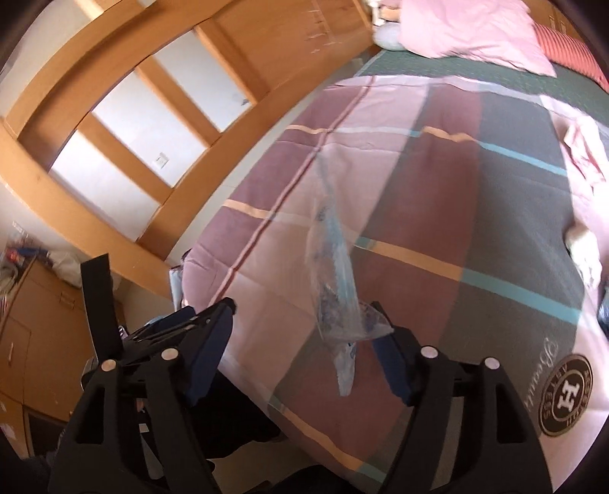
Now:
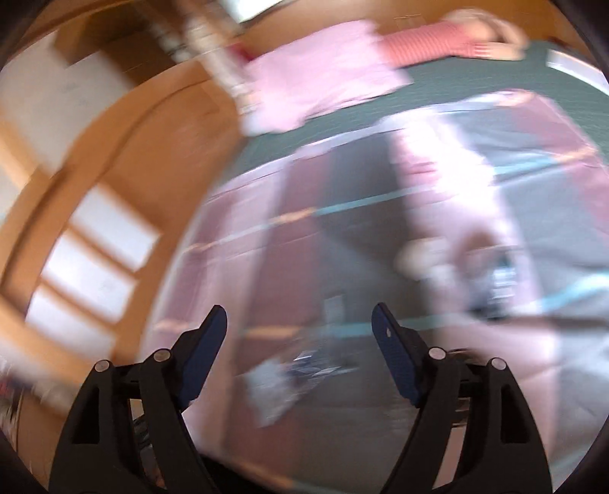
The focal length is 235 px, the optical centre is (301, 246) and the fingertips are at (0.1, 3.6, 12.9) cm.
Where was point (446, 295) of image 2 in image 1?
[588, 294]
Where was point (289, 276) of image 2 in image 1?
[440, 195]
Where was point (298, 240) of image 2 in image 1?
[447, 160]
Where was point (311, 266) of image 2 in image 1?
[470, 195]
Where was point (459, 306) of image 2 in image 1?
[593, 311]
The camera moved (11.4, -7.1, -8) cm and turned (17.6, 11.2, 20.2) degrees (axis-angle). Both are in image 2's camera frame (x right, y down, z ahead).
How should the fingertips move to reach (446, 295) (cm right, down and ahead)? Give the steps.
In image 1: (588, 294)
Lens distortion: too large to triangulate
Depth by eye ≈ 21.6 cm
Right of the camera ≈ 15.8 cm
Down from the camera ≈ 5.3 cm
From the fingertips = (right, down, depth) - fingertips = (15.8, 5.3, 21.6) - (0.1, 3.6, 12.9) = (15.7, 1.7, 8.7) cm
Between the fingers? no
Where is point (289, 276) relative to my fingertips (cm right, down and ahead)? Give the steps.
In image 1: (440, 195)
Lens distortion: too large to triangulate
Depth by eye ≈ 35.4 cm
Right of the camera = (x - centre x) · depth / focal length = (289 - 301) · 35.4 / 235 = -1.8 cm
Down from the camera = (y - centre y) · depth / focal length = (276 - 246) · 35.4 / 235 = 4.5 cm
From the fingertips = (right, down, depth) - fingertips = (-1.8, 4.5, 35.4) - (0.1, 3.6, 12.9) = (-1.9, 0.9, 22.5) cm
Between the fingers? no
